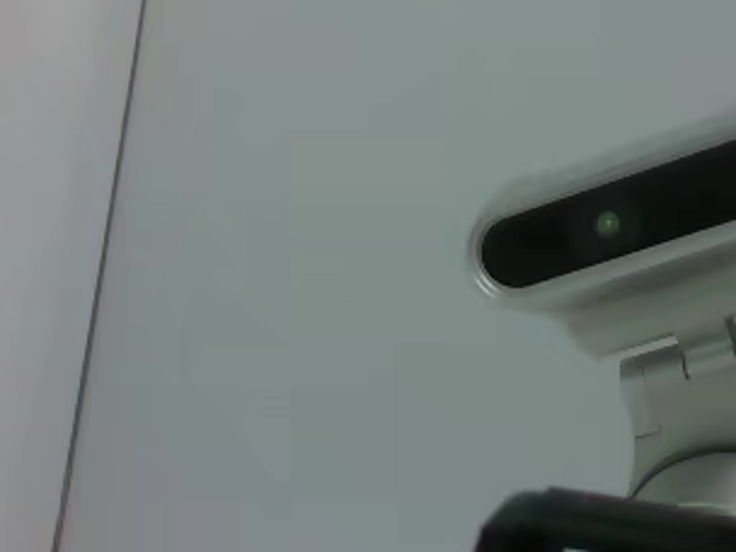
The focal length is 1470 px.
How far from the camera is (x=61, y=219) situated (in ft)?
2.622

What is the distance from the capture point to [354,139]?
80.8cm

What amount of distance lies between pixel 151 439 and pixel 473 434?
0.186 meters

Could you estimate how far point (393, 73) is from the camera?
801 mm

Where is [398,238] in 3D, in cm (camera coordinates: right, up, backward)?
(1.6, 2.0, -80.1)

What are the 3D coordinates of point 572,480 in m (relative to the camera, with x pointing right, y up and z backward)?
(0.109, -0.109, -0.776)

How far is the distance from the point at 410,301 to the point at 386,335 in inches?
0.91

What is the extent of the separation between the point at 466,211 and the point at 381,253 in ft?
0.172

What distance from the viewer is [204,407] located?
2.726ft

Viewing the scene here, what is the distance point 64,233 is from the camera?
80.5cm

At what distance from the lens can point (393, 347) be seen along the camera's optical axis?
0.801 m

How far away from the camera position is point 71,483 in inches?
33.54

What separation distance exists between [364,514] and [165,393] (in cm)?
13.4

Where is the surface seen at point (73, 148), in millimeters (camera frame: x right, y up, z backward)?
(-157, 68, -800)

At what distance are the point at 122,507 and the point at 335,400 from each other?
0.140 metres

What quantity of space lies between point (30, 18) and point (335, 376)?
0.245 m

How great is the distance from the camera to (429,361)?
79.6cm

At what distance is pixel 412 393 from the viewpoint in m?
0.798
